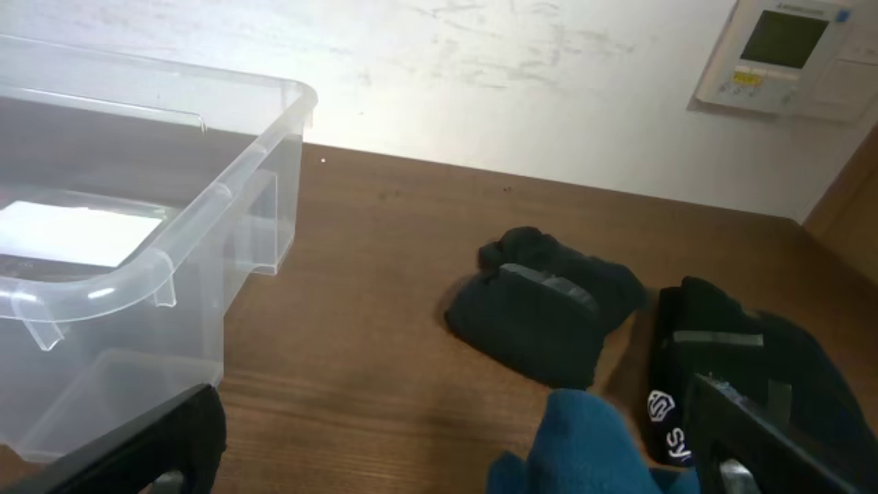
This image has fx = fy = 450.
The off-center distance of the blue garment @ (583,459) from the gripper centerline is 2.1 inches right.
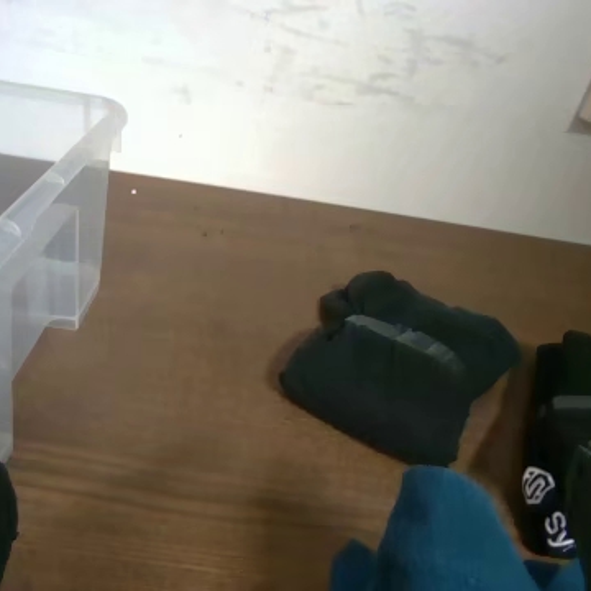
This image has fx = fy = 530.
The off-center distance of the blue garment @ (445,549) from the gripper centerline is 2.1 inches right.
